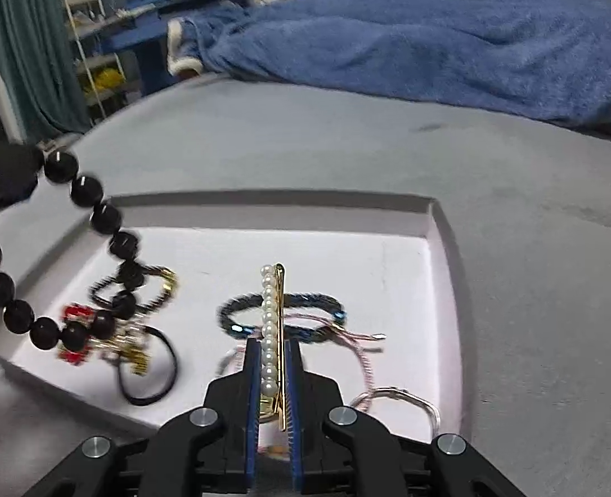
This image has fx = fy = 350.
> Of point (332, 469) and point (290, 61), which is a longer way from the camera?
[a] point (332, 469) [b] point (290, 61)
[b] point (290, 61)
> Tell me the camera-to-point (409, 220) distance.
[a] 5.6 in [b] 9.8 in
[b] 9.8 in
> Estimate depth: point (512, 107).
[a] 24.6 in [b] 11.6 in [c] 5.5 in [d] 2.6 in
[a] 24.6 in
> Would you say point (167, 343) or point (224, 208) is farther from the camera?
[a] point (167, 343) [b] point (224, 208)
[b] point (224, 208)
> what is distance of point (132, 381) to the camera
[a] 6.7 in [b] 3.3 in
[a] 6.7 in
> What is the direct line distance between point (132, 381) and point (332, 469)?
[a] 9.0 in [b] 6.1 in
[b] 6.1 in
